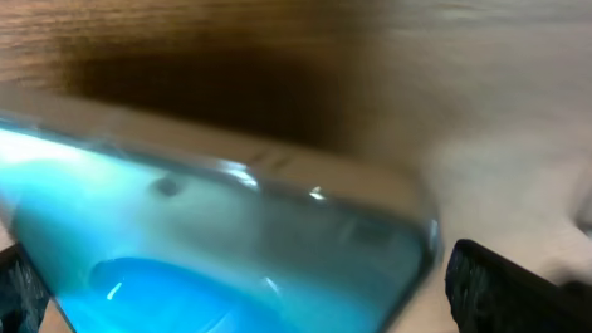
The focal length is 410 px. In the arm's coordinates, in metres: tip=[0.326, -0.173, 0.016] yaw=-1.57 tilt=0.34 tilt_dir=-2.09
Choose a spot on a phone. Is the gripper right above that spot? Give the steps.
Phone: pixel (201, 233)
Where the gripper would land: (252, 258)
Gap right in the image ≈ -0.011 m
Gap up in the image ≈ 0.018 m
Image right, in the arm's axes = (cos(yaw), sin(yaw)) = (cos(-1.57), sin(-1.57)) = (0.001, -1.000)
Image up, in the arm's axes = (-sin(yaw), cos(yaw)) = (1.000, 0.001)
Move = gap right * image right + gap up * image up = -0.011 * (0.001, -1.000) + 0.018 * (1.000, 0.001) = (0.018, 0.011) m
New position = tip + move = (0.326, -0.173) + (0.018, 0.011) = (0.344, -0.162) m
Length of the move = sqrt(0.018^2 + 0.011^2) = 0.021 m
Lined up (within 0.02 m)? 0.021 >= 0.02, so no
